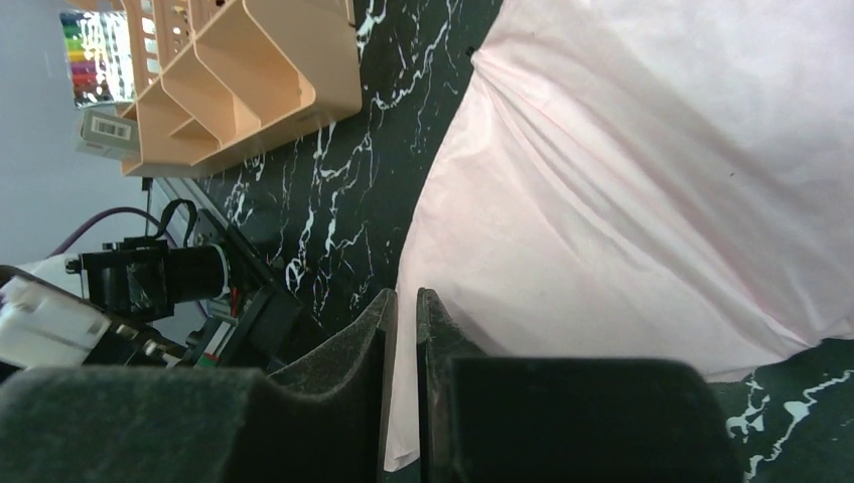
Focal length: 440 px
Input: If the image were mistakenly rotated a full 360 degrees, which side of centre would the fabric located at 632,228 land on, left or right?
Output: right
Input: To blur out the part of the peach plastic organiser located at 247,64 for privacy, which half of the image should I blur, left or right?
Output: left
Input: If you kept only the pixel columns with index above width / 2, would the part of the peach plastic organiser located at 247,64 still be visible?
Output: no
